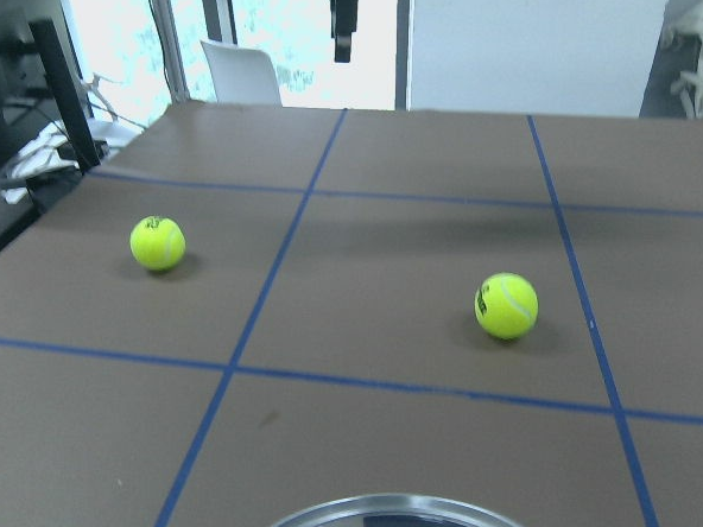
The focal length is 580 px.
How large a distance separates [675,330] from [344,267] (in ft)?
1.234

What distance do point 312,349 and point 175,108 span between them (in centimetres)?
72.8

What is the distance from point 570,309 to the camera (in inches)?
24.67

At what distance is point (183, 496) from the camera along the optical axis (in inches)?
18.54

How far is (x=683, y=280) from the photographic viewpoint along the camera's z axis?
0.656 m

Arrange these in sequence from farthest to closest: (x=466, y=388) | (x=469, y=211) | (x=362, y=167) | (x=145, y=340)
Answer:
(x=362, y=167) → (x=469, y=211) → (x=145, y=340) → (x=466, y=388)

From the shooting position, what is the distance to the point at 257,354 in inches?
23.39

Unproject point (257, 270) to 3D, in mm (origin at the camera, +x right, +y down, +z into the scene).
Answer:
(-113, 8, 709)

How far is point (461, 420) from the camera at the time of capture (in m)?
0.517

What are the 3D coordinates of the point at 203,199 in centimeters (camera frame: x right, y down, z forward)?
(-21.1, -9.1, 85.3)

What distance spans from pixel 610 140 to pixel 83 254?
2.651 ft

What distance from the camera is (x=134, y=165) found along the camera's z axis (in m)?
0.965

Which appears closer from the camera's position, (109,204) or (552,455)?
(552,455)

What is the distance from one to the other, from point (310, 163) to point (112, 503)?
0.587 meters

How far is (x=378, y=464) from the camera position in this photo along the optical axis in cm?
48.5

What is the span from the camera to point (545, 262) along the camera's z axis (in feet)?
2.291

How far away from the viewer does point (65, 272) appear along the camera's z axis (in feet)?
2.399

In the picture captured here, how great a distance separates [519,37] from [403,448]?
1.112m

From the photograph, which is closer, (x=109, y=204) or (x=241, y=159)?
(x=109, y=204)

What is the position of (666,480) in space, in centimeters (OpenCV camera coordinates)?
(25.8, 17.8, 45.6)

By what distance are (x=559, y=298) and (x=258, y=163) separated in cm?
52.5

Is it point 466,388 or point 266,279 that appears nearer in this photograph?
point 466,388

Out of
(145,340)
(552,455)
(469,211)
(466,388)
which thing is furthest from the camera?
(469,211)
